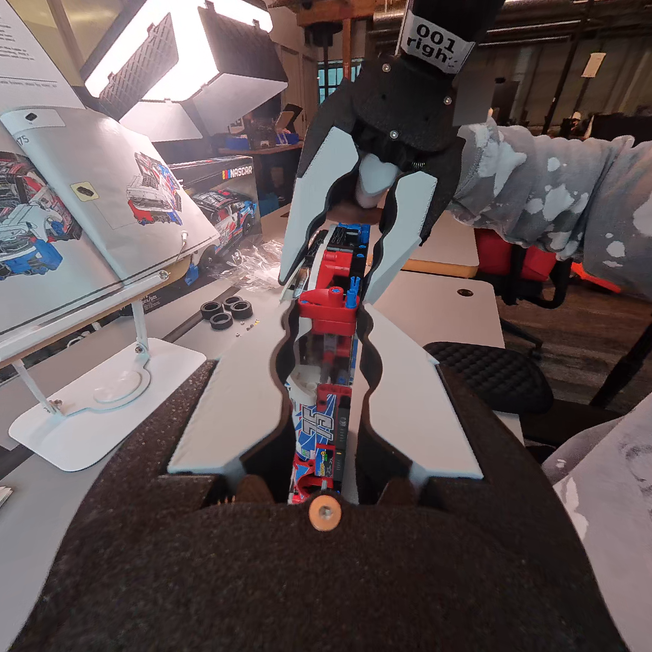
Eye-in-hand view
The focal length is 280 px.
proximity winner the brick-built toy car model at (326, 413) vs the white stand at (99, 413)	brick-built toy car model
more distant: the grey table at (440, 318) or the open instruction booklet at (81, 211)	grey table
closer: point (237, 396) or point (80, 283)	point (237, 396)
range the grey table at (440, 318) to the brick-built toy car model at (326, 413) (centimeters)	45.2
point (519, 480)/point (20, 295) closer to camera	point (519, 480)
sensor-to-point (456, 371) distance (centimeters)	43.1
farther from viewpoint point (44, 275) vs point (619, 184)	point (44, 275)
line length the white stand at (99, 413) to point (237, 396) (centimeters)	44.8
